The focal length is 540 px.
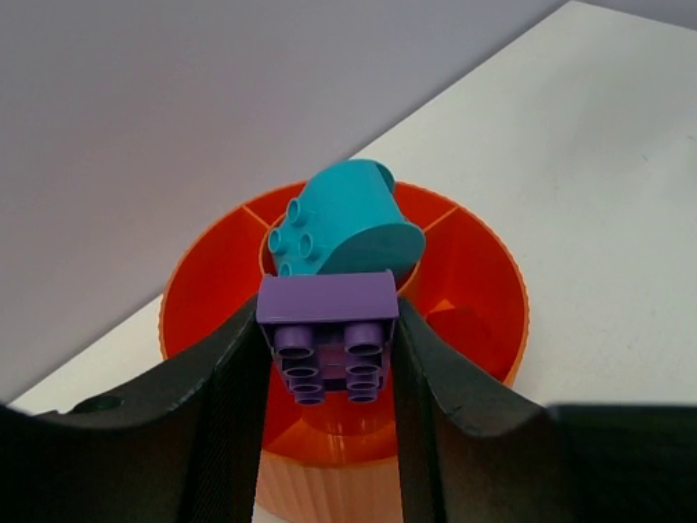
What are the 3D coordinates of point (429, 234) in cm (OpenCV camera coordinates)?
(3.6, -1.2, 24.1)

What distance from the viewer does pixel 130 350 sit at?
1.046 feet

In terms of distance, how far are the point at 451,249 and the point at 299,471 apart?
12.5 cm

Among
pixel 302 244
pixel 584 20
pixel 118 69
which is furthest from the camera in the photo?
pixel 584 20

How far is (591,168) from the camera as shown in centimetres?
41.7

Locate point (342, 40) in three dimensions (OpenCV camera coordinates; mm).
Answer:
(-4, -154, 372)

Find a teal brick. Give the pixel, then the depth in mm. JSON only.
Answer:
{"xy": [339, 233], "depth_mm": 176}

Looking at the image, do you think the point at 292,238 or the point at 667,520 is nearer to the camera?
the point at 667,520

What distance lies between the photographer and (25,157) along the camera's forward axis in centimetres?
24.7

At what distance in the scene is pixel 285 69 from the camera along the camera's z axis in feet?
1.128

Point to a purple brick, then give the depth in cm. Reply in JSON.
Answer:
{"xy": [327, 324], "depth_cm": 12.0}

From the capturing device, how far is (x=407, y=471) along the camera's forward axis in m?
0.101

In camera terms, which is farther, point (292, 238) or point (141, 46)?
point (141, 46)

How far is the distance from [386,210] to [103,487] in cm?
13.5

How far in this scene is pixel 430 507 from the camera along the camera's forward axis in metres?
0.072

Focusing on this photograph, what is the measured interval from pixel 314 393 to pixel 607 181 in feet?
1.122

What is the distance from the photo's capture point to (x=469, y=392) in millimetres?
84

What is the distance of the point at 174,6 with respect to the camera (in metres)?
0.267

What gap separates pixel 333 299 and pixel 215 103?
23.1cm
